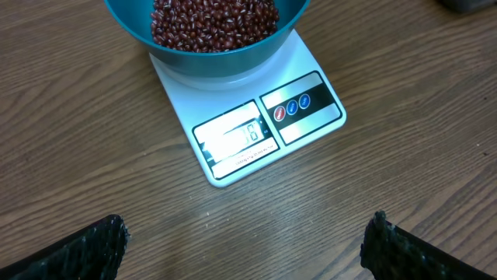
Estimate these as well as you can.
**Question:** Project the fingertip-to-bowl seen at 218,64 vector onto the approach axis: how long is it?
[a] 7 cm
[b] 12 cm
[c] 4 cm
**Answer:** b

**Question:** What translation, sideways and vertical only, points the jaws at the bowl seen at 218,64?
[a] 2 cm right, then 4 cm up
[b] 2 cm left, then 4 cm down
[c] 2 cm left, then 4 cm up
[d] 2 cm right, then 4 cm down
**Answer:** c

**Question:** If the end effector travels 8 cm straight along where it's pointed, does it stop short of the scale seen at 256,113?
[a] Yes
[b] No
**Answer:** a

